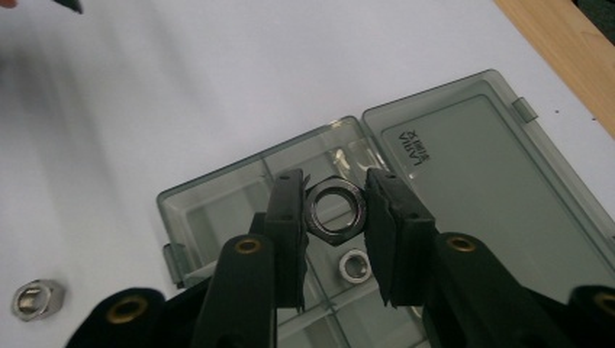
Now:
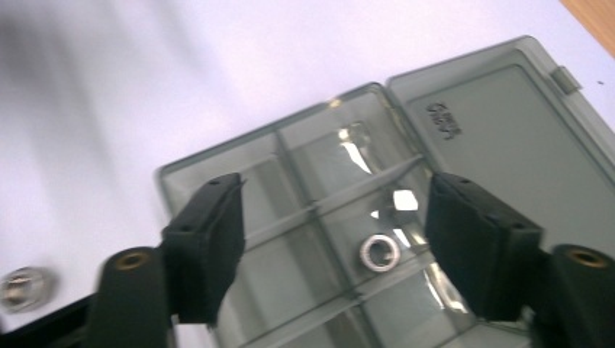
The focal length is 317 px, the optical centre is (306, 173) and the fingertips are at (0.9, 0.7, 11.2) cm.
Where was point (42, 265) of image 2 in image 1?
[52, 278]
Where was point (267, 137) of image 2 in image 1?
[257, 162]
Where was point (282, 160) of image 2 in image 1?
[269, 181]
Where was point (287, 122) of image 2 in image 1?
[273, 151]
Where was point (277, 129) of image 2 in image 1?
[264, 157]
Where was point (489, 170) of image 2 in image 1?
[454, 191]
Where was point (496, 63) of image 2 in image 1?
[464, 93]
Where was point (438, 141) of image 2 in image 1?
[409, 166]
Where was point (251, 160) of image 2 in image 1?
[242, 182]
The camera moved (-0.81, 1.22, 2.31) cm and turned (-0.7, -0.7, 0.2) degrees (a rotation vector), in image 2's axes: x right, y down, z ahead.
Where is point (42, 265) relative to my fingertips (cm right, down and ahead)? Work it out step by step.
Match in image 1: (52, 278)
Lens distortion: small
Without the rotation = (52, 278) rotated by (0.7, 0.7, -0.2) degrees = (60, 274)
Disparity in x = 60 - 42 = 18 px
Pixels from centre = 60 - 306 = -246 px
Depth = (focal length * move right - pixels from centre * move ahead) / disparity = (317 * (-0.81) - (-246) * 2.31) / 18 = (-256.77 - (-568.26)) / 18 = 311.49 / 18 = 17.3 cm
Right of the camera ~ -14.6 cm
Down from the camera ~ 5.1 cm
Offset = (right, down, depth) - fingertips = (-14.6, 5.1, 17.3) - (0.9, 0.7, 11.2) = (-15.5, 4.4, 6.1) cm
Between the fingers? no
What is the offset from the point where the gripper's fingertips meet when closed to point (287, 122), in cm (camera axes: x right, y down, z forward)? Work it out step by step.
Match in image 1: (273, 151)
Lens distortion: small
Without the rotation = (273, 151) rotated by (0.7, 0.7, -0.2) degrees = (277, 147)
Disparity in y = 147 - 122 = 25 px
Pixels from centre = 147 - 173 = -26 px
Depth = (focal length * move down - pixels from centre * move ahead) / disparity = (317 * 1.22 - (-26) * 2.31) / 25 = (386.74 - (-60.06)) / 25 = 446.8 / 25 = 17.9 cm
Right of the camera = (x - centre x) * depth / focal length = (287 - 306) * 17.9 / 317 = -1.1 cm
Down from the camera = (y - centre y) * depth / focal length = (122 - 173) * 17.9 / 317 = -2.9 cm
Offset = (right, down, depth) - fingertips = (-1.1, -2.9, 17.9) - (0.9, 0.7, 11.2) = (-2.0, -3.6, 6.7) cm
Between the fingers? no
